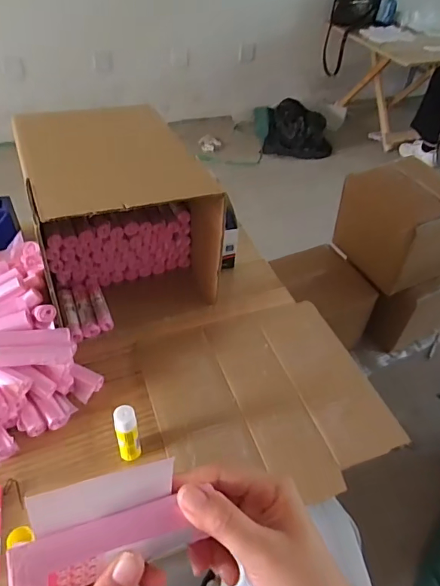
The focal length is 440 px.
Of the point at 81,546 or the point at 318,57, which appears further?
the point at 318,57

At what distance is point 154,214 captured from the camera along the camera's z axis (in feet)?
2.89

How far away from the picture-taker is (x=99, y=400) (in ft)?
2.36

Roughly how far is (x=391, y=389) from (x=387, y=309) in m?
0.25

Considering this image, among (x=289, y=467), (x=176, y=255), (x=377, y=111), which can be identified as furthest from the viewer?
(x=377, y=111)

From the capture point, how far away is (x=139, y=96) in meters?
2.44

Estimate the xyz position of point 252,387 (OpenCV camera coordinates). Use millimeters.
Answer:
(54, 160, 752)

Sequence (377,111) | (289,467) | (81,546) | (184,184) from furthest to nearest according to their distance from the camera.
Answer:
(377,111) → (184,184) → (289,467) → (81,546)

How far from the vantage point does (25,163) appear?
2.447ft

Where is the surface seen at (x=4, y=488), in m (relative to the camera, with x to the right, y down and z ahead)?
(-0.295, 0.268, 0.609)

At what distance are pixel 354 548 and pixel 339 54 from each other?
266.0 centimetres

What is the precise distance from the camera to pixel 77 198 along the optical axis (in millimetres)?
668

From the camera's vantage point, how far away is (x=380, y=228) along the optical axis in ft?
4.17

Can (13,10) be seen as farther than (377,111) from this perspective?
No

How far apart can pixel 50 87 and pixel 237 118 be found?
3.545 feet

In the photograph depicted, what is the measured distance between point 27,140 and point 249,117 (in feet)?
7.06

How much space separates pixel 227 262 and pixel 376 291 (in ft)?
1.94

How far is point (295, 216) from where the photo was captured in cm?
154.2

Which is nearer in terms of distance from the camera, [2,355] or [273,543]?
[273,543]

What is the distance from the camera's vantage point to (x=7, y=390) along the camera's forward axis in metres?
0.65

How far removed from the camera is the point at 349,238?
54.70 inches

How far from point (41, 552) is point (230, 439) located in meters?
0.47

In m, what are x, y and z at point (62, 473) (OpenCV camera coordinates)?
(-0.227, 0.259, 0.639)
